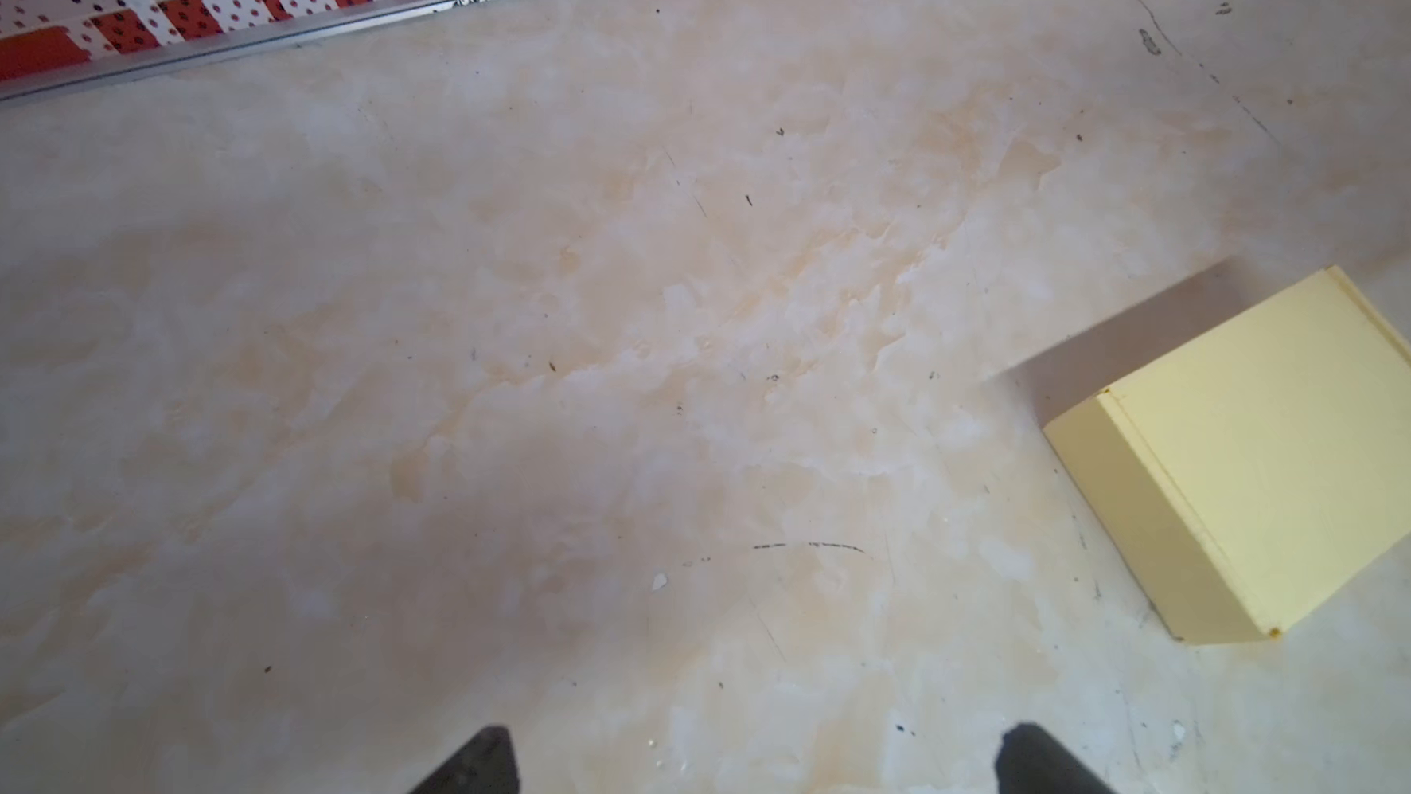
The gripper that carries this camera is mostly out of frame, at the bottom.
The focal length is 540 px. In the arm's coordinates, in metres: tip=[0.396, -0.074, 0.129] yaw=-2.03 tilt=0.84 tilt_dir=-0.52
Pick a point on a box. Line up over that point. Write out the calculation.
Box: at (1265, 455)
Going straight down, the gripper lands at: (734, 716)
Error right in the image ≈ 0.217 m
Error up in the image ≈ 0.089 m
Image right, in the arm's axes = (cos(yaw), sin(yaw)) = (cos(-2.03), sin(-2.03)) = (-0.443, -0.896)
Image up, in the arm's axes = (-sin(yaw), cos(yaw)) = (0.896, -0.443)
Move = error right × image right + error up × image up = 0.217 × (-0.443, -0.896) + 0.089 × (0.896, -0.443) = (-0.016, -0.234) m
Goal = tip + move = (0.396, -0.074) + (-0.016, -0.234) = (0.380, -0.308) m
Length of the move = √((-0.016)² + (-0.234)²) = 0.235 m
Already lined up (within 0.02 m)? 0.235 ≥ 0.02, so no
